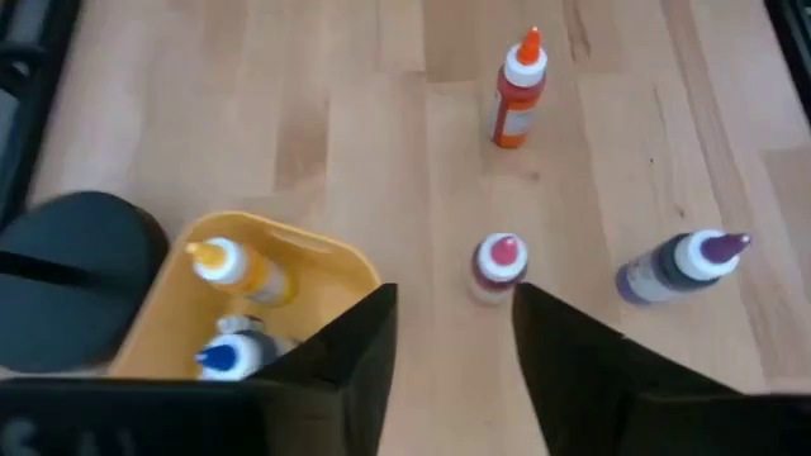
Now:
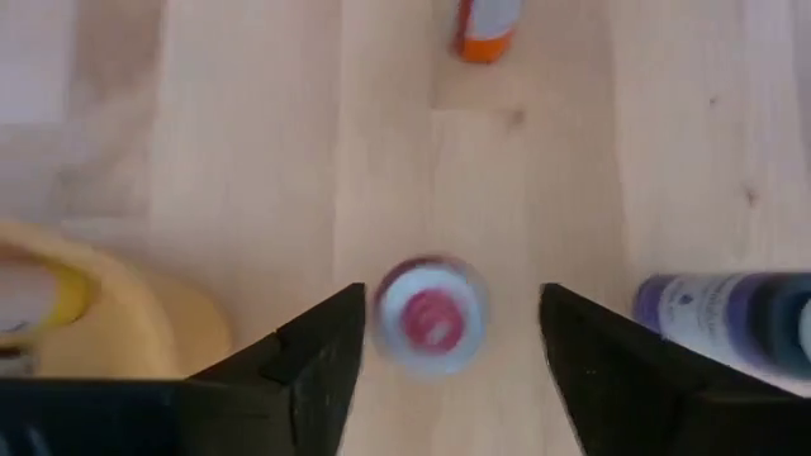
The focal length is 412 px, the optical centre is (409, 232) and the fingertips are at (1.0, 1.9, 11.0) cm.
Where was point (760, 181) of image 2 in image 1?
[685, 205]
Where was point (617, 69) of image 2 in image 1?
[592, 146]
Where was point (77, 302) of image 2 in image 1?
[291, 285]
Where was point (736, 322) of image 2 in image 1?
[658, 270]
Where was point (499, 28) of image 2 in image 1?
[522, 128]
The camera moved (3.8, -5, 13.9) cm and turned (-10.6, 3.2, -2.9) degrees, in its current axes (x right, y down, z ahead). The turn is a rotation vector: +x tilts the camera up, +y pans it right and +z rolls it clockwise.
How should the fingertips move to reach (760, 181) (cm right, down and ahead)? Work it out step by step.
Match in image 1: (685, 205)
Lens distortion: small
With the camera's turn undone = (685, 205) rotated by (10.6, -3.2, 2.9) degrees = (662, 143)
Shift in x = 662 - 760 = -98 px
Pixels from centre = 662 - 409 = 253 px
Depth = (focal length * move right - pixels from centre * move ahead) / shift = (412 * 3.8 - 253 * 13.9) / (-98) = (1565.6 - 3516.7) / (-98) = -1951.1 / (-98) = 19.9 cm
Right of the camera ~ 17.2 cm
Down from the camera ~ -2.5 cm
From the fingertips = (right, down, depth) - fingertips = (17.2, -2.5, 19.9) - (1.0, 1.9, 11.0) = (16.2, -4.4, 8.9) cm
Between the fingers? no
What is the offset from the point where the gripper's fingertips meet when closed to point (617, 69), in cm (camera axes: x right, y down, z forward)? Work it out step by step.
Match in image 1: (592, 146)
Lens distortion: small
With the camera's turn undone = (592, 146) rotated by (10.6, -3.2, 2.9) degrees = (580, 75)
Shift in x = 580 - 617 = -37 px
Pixels from centre = 580 - 409 = 171 px
Depth = (focal length * move right - pixels from centre * move ahead) / shift = (412 * 3.8 - 171 * 13.9) / (-37) = (1565.6 - 2376.9) / (-37) = -811.3 / (-37) = 21.9 cm
Right of the camera ~ 11.2 cm
Down from the camera ~ -8.8 cm
From the fingertips = (right, down, depth) - fingertips = (11.2, -8.8, 21.9) - (1.0, 1.9, 11.0) = (10.2, -10.7, 10.9) cm
Between the fingers? no
